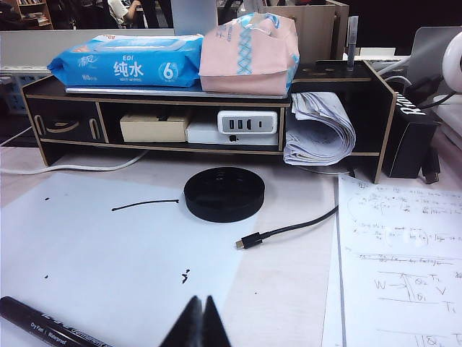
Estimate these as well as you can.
fingertips to the marker @ column 39, row 324, full move in tool frame pls
141 mm to the left, 146 mm down, 86 mm forward
What forward distance along the gripper's pointing direction separates the fingertips from the black round disc?
263 mm
Measure how far the blue wipes pack is from the gripper's fingertips.
400 mm
